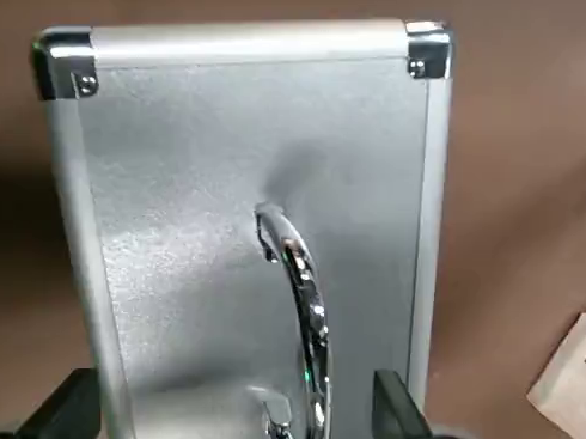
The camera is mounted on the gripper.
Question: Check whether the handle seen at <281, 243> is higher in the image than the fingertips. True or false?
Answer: True

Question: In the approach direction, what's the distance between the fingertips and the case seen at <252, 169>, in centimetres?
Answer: 2.9 centimetres

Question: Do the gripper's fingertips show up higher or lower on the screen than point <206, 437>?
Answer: Higher

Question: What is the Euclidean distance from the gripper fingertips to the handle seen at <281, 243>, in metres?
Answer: 0.048 metres

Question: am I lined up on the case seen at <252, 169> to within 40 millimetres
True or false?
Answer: False

